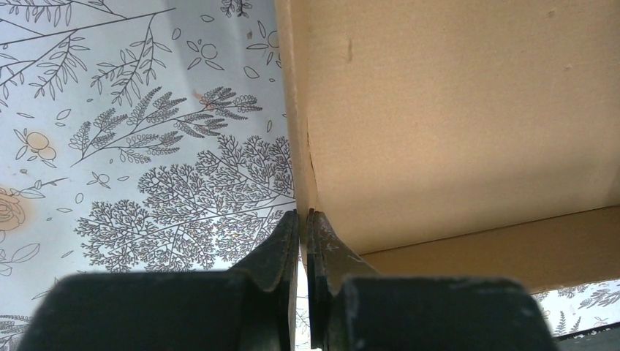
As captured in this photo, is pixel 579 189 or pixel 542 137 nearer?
pixel 542 137

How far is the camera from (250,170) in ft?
0.644

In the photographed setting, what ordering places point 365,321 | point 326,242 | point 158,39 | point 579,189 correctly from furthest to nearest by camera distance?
point 579,189, point 158,39, point 326,242, point 365,321

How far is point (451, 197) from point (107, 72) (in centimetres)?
21.9

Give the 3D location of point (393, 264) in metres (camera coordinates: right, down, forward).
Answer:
(0.055, 0.057, 0.209)

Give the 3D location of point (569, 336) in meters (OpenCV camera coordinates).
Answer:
(0.265, 0.162, 0.319)

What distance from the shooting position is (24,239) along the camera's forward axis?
19.0 centimetres

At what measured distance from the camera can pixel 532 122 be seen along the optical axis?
0.201 m

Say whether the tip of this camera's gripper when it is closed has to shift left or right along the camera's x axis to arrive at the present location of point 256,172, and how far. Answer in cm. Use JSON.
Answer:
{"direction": "left", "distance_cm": 3.2}

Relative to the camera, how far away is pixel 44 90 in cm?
16.1

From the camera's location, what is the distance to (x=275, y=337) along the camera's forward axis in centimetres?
6.1

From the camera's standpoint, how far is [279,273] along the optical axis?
0.250 feet

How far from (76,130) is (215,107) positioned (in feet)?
0.250

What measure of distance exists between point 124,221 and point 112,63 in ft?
0.307

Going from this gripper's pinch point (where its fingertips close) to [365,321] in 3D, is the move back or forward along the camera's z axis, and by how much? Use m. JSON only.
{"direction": "back", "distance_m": 0.116}

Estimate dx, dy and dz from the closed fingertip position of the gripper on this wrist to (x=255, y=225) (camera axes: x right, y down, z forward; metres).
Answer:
(-0.035, 0.013, 0.062)

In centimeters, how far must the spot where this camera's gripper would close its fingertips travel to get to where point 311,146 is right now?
5.2

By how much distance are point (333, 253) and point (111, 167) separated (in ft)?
0.511

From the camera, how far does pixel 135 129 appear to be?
176mm

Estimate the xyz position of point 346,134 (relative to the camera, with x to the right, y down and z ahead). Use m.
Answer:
(0.021, -0.026, 0.186)

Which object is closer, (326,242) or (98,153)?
(326,242)

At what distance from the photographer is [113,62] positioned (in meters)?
0.162

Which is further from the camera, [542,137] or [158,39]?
[542,137]

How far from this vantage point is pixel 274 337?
6.0 centimetres

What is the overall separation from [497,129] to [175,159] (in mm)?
201

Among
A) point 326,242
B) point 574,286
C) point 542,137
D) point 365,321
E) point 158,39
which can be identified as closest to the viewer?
point 365,321

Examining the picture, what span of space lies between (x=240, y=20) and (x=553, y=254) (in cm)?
23.7
